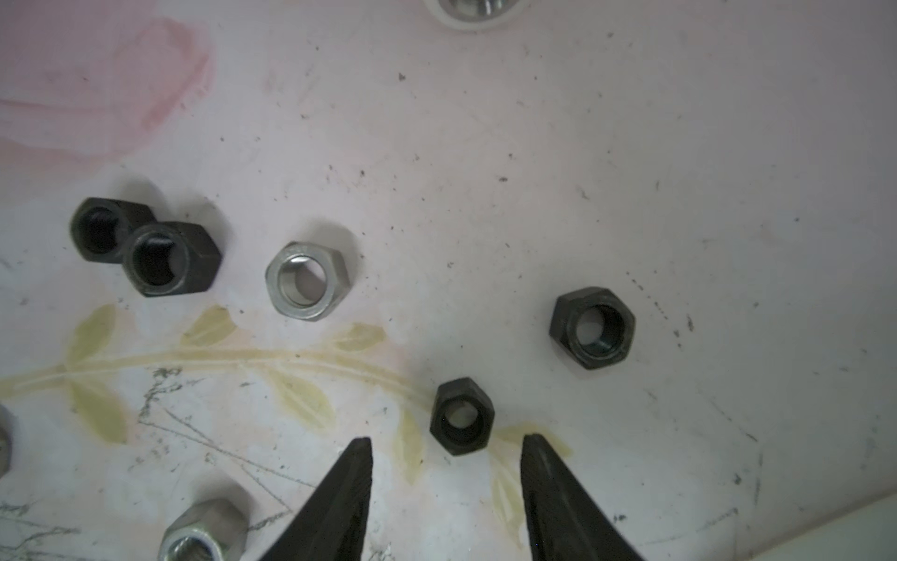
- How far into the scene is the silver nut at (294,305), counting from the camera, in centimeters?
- approximately 10.9 cm
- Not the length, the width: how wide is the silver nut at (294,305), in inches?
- approximately 1.1 in
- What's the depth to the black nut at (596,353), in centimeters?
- approximately 10.9 cm
